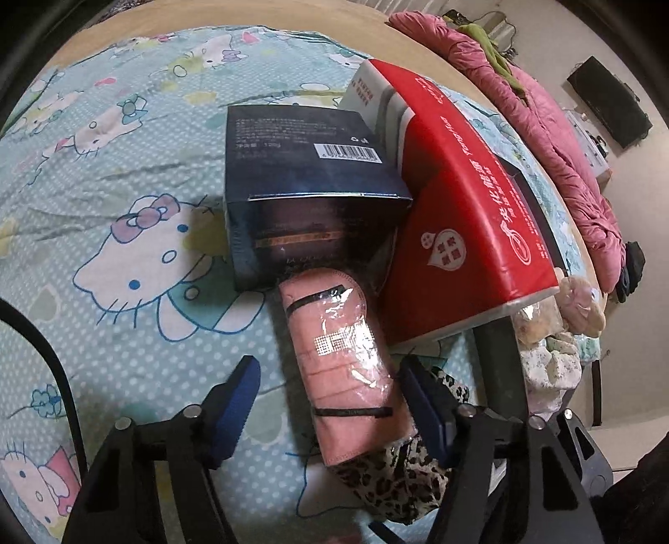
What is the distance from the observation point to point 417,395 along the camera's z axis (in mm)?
90

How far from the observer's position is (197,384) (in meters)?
0.105

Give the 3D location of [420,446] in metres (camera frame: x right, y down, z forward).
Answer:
(0.046, 0.079, 0.110)

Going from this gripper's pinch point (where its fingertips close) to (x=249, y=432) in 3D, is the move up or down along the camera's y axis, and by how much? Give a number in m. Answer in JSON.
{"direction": "down", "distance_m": 0.034}

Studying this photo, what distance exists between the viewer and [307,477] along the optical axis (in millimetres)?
108

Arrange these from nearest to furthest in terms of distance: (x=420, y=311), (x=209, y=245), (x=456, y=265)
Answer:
(x=456, y=265) → (x=420, y=311) → (x=209, y=245)

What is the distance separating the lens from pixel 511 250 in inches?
3.16

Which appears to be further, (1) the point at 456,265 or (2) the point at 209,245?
(2) the point at 209,245

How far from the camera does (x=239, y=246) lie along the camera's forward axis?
96 millimetres

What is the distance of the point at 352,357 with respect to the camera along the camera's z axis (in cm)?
11.1

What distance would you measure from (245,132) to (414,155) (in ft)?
0.249

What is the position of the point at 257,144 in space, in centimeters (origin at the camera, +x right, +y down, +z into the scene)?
(-3.0, -5.9, 8.7)

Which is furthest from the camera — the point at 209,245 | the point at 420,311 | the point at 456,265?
the point at 209,245

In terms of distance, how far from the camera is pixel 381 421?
0.102m

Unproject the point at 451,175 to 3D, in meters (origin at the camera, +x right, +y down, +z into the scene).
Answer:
(0.049, -0.048, 0.089)

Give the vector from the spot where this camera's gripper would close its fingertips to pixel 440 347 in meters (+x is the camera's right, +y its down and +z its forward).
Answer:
(0.075, 0.003, 0.033)

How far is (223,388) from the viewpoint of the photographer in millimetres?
86

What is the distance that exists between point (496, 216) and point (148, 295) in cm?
16.5

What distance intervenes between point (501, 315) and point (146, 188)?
0.202 m

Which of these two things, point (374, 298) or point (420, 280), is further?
point (374, 298)

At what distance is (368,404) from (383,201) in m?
0.086

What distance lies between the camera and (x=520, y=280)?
77 mm

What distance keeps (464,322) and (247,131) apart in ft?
0.388

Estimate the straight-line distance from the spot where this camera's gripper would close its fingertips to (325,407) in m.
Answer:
0.030

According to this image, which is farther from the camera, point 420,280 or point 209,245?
point 209,245

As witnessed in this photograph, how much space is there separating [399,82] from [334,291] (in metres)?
0.131

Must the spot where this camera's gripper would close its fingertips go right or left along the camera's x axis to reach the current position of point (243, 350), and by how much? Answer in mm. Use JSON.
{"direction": "left", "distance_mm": 44}
